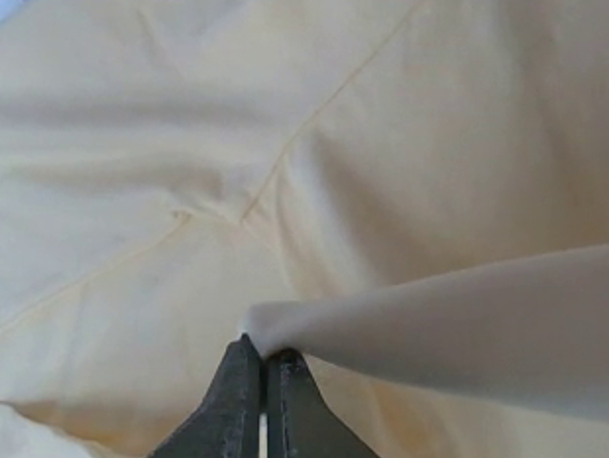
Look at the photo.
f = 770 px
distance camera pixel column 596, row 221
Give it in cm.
22.2
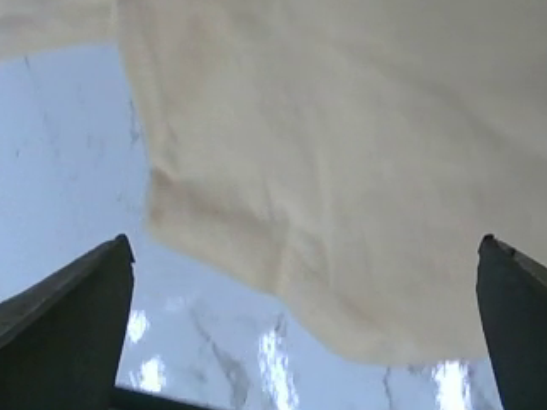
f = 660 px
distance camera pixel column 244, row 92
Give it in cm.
23.3
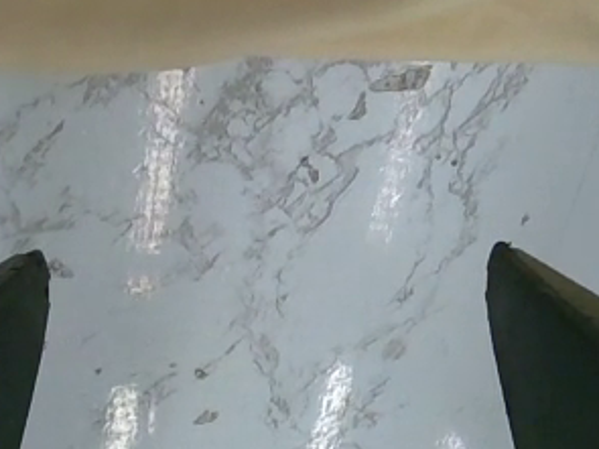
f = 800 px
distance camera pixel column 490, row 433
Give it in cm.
44.5
